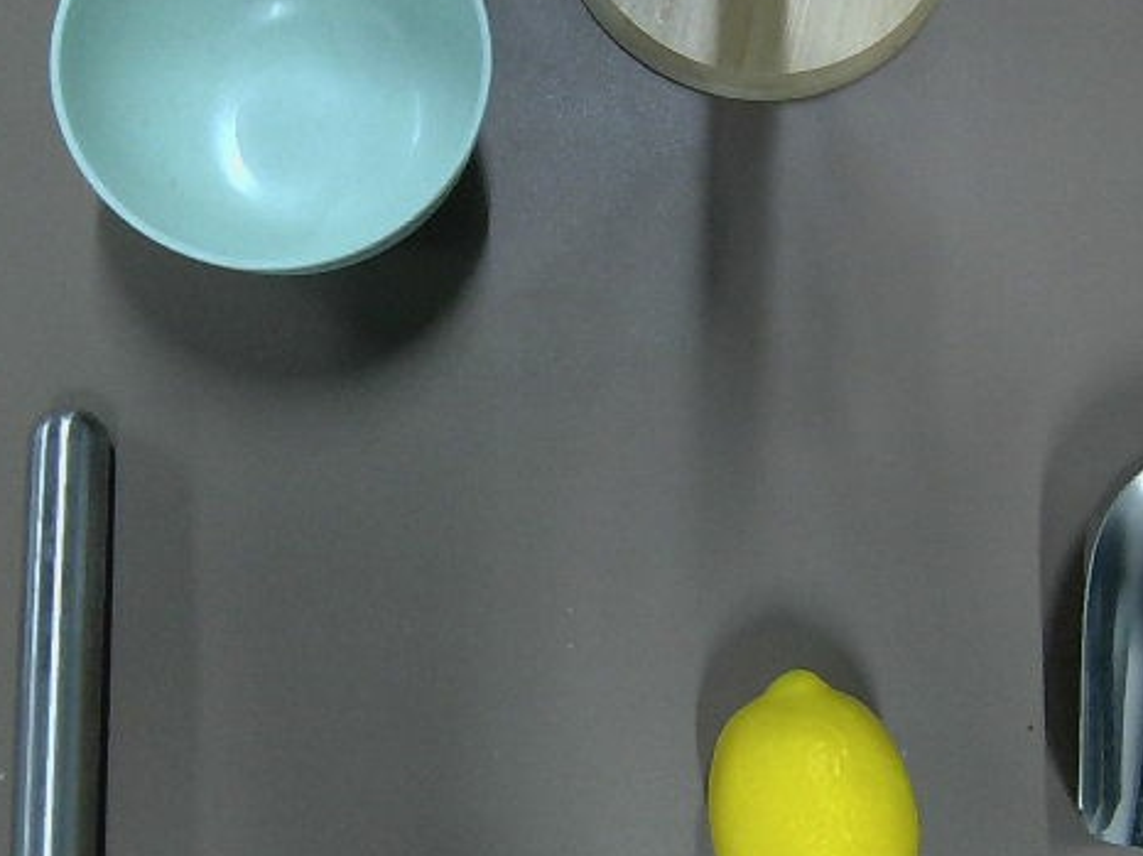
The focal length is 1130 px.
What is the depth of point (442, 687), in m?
0.387
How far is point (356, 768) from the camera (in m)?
0.382
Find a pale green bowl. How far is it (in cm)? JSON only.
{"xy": [273, 60], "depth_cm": 39.8}
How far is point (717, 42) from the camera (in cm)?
40.7
